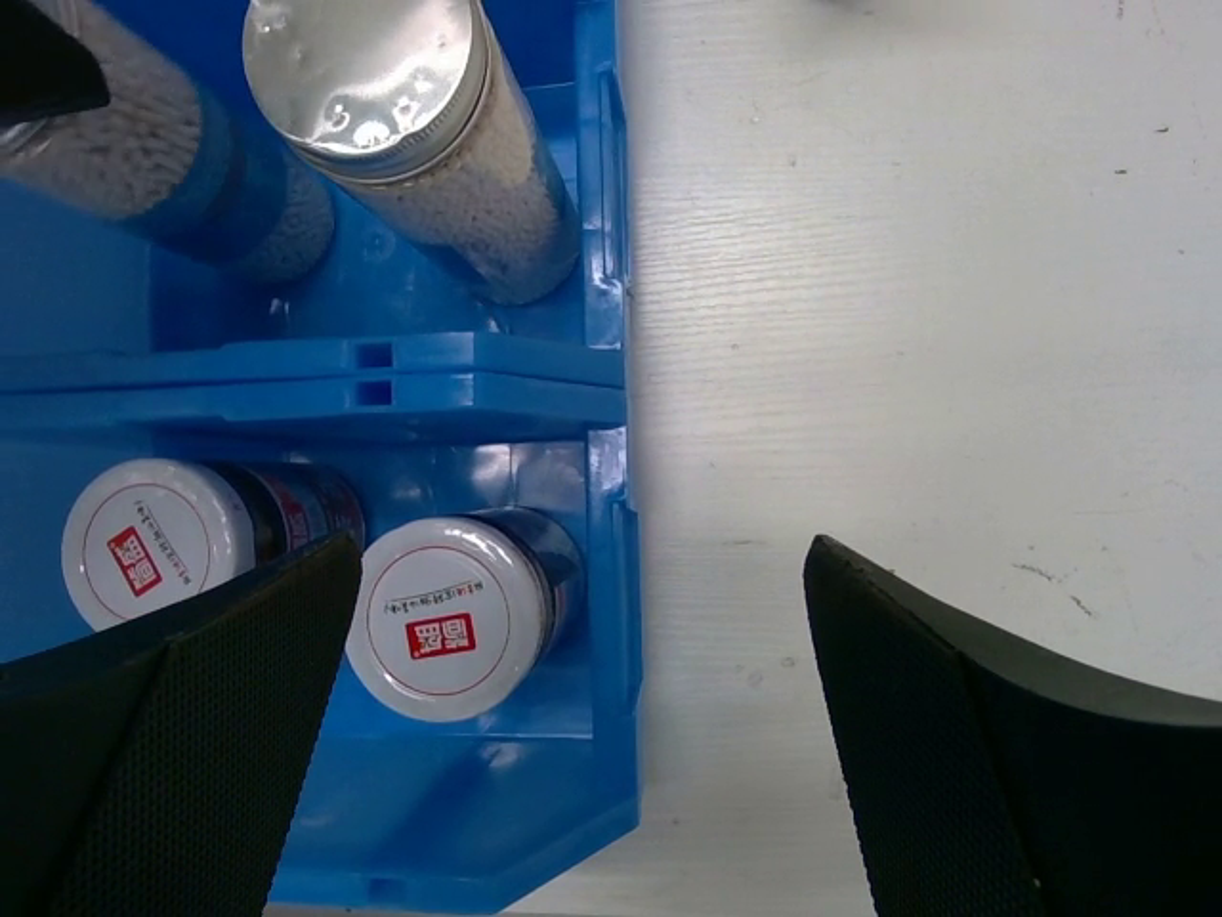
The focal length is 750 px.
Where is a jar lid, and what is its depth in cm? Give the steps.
Position in the image: (159, 530)
Edges: (61, 566), (239, 499)
Apparent span = sqrt((239 - 61)**2 + (566 - 499)**2) = 190 px
Real span ~ 6.1 cm
Depth = focal length * real span / apparent span = 750 * 6.1 / 190 = 24.1 cm
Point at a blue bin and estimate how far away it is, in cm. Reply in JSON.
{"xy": [447, 402], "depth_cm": 20.8}
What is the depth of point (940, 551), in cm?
29.6
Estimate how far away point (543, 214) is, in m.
0.249
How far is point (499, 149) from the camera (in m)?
0.198
